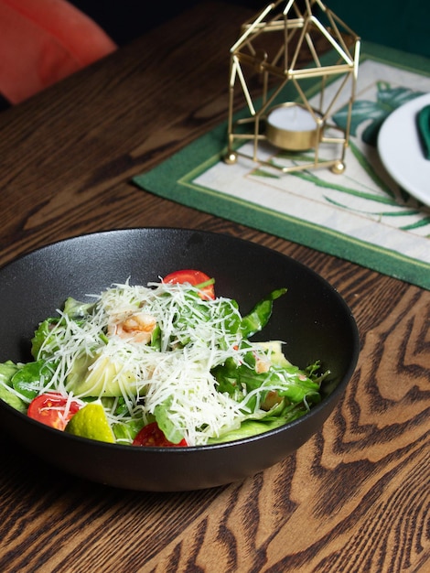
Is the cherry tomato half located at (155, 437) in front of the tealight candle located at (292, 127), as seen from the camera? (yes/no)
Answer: yes
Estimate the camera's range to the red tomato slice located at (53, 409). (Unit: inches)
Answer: 24.4 in
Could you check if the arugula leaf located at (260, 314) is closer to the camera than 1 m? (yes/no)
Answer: yes
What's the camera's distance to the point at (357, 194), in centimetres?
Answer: 92.3 cm
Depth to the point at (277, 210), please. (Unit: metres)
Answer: 0.900 m
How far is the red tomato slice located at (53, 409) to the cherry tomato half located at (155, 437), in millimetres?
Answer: 53 mm
